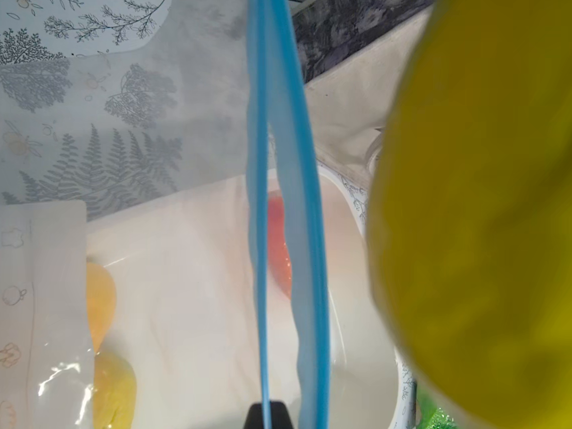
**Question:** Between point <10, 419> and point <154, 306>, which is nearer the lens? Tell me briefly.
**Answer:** point <10, 419>

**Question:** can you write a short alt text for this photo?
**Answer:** a close-up of a clear plastic bag with a blue edge over a white container, with a big blurry yellow object on the right.

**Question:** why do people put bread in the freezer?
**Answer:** freezing it slows down mold and staling, so it keeps a lot longer.

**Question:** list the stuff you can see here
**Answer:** a clear bag with blue strips, a pale tub, a red item, a couple of yellow-orange items, a large yellow object and a bit of shiny green.

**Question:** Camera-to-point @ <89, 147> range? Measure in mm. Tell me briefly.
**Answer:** 279 millimeters or so.

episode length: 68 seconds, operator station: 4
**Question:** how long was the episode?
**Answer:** the episode was 68 seconds long.

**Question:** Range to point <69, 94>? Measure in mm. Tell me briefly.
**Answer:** About 276 millimeters from the camera.

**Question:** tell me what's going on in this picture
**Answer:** it's a view past the blue edges of a see-through bag into a white container with some colourful items around, and something yellow looms close on the right.

